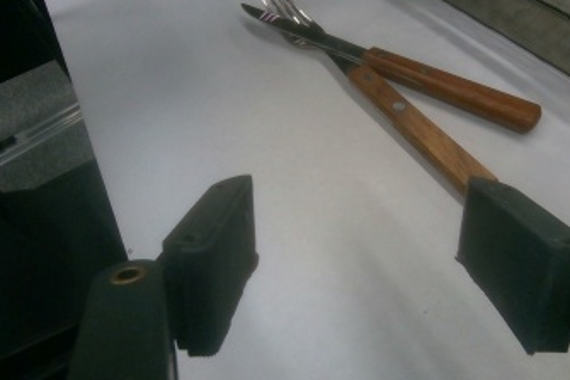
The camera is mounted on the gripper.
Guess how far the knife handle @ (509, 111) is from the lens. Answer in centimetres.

Approximately 18.0 cm

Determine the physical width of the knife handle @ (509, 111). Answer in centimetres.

Approximately 1.4 cm

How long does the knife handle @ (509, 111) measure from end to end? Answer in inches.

Approximately 3.8 in

